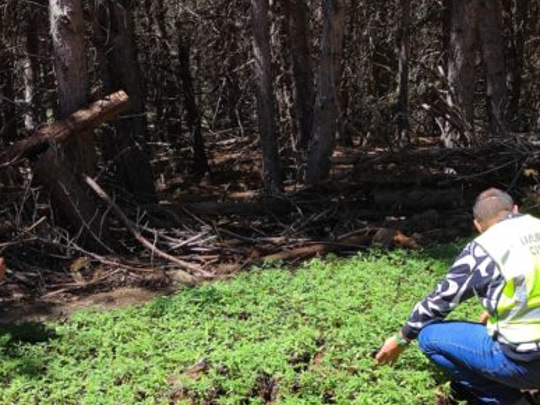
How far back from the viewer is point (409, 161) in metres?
9.97

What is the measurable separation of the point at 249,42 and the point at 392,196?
5778 millimetres

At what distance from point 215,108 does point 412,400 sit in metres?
11.6

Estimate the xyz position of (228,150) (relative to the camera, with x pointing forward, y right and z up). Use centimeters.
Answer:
(1622, -79, 101)

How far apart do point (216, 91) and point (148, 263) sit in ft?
25.4

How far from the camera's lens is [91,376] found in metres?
5.06

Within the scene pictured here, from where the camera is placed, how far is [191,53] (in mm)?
16737

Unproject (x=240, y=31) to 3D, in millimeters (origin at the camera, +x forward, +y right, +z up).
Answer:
(14587, -481, 2966)

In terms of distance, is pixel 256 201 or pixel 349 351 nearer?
pixel 349 351

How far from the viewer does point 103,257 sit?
8.63m

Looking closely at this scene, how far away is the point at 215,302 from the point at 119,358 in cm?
128

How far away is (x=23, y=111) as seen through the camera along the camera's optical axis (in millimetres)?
9653

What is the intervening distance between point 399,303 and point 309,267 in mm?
1373

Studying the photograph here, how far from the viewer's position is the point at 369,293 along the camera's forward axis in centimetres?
649

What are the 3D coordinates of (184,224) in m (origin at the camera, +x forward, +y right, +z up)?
(9.26, -0.93, -0.25)

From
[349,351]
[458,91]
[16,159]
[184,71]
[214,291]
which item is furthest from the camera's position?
[184,71]

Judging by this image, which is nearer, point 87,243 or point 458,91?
point 87,243

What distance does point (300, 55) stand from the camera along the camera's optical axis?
13.0 metres

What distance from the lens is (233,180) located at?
1406 centimetres

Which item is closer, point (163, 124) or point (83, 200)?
point (83, 200)

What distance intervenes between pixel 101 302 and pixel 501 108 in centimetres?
697

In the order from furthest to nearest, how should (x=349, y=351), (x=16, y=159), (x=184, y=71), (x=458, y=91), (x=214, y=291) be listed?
(x=184, y=71)
(x=458, y=91)
(x=16, y=159)
(x=214, y=291)
(x=349, y=351)

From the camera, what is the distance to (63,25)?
8.69 m
